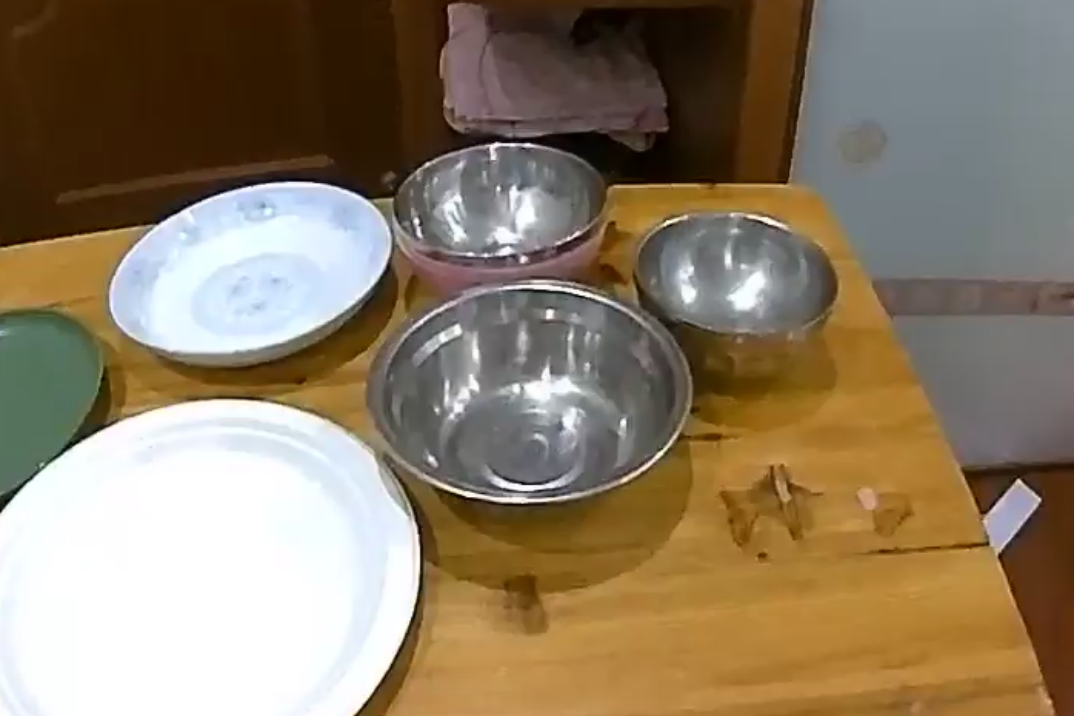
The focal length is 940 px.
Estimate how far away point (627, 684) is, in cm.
39.2
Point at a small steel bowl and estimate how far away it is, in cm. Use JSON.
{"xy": [736, 282], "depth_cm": 50.3}
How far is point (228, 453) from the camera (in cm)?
47.7
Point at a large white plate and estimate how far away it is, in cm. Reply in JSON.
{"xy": [190, 598], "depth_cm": 43.1}
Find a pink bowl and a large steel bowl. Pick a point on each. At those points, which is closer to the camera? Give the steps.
Pink bowl: pixel (505, 217), depth ≈ 54.7 cm
Large steel bowl: pixel (528, 390), depth ≈ 49.2 cm
Comparison: 49.2 < 54.7
Closer: large steel bowl
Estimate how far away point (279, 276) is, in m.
0.58
